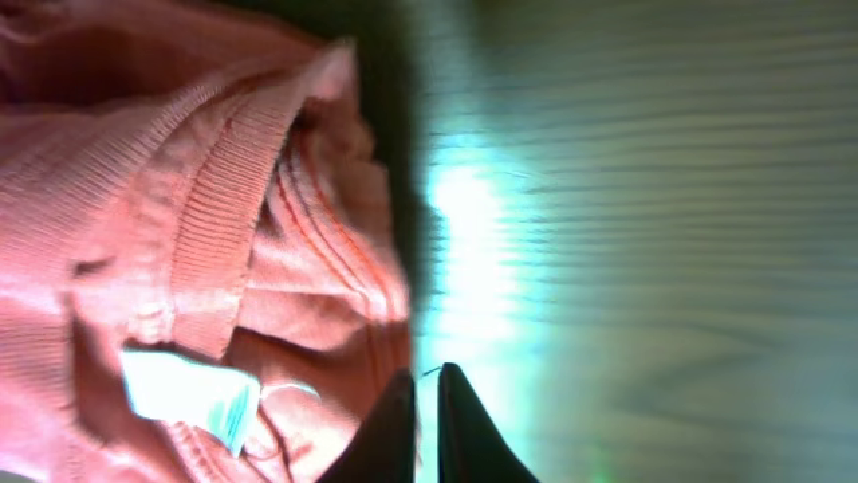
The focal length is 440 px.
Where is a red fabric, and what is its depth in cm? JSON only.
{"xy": [195, 203], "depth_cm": 8.6}
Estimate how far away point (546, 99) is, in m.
0.121
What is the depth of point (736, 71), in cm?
11.2
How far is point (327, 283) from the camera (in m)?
0.107
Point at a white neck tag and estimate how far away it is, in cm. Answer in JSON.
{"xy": [185, 391], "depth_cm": 12.0}
